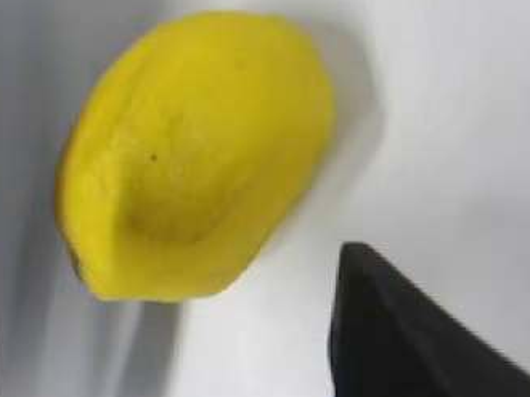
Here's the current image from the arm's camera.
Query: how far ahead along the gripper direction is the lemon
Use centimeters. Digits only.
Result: 2.7
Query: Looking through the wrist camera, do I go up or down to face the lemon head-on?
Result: up
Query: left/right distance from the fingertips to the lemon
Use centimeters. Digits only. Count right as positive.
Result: +0.8
